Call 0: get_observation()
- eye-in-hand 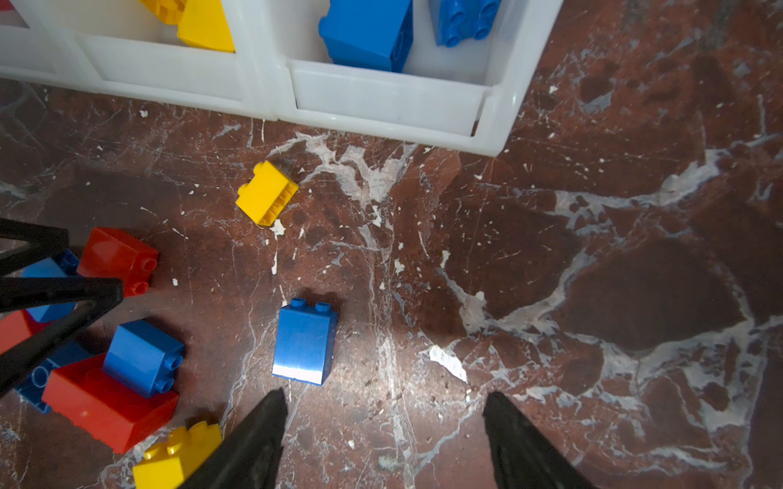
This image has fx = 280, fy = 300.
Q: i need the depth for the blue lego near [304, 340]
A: 16.2 centimetres
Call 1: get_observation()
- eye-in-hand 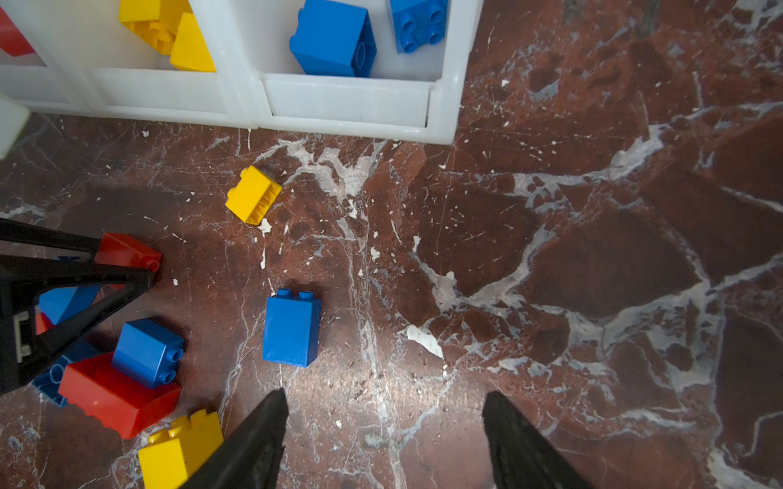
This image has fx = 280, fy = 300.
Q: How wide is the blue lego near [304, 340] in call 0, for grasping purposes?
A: 3.4 centimetres
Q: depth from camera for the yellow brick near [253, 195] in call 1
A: 18.4 centimetres
